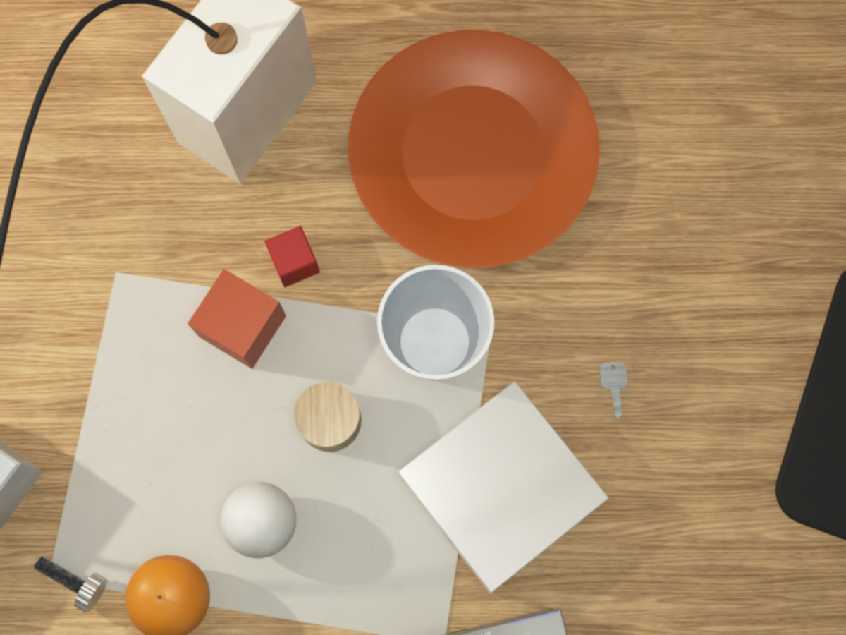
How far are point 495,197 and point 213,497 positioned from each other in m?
0.33

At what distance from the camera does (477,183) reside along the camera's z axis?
1015mm

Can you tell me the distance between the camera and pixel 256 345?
95.4 cm

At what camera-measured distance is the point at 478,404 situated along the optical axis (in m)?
0.98

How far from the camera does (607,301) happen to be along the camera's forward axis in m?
1.00

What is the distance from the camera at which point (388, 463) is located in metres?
0.97

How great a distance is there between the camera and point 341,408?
3.086 feet

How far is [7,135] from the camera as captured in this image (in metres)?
1.03

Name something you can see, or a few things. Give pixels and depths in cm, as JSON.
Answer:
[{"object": "block", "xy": [292, 256], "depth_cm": 97.0}, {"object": "cup", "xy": [436, 322], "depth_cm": 98.8}]

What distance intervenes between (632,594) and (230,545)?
0.31m

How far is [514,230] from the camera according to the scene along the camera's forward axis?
1000mm

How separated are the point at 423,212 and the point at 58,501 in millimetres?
366

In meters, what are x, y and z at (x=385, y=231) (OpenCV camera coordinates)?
(-0.030, -0.069, 0.992)

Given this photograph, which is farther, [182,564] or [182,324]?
[182,324]

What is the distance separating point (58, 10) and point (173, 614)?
1.698 feet

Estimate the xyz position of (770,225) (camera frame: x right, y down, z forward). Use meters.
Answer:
(0.284, -0.075, 1.012)

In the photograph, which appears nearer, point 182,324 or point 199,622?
point 199,622
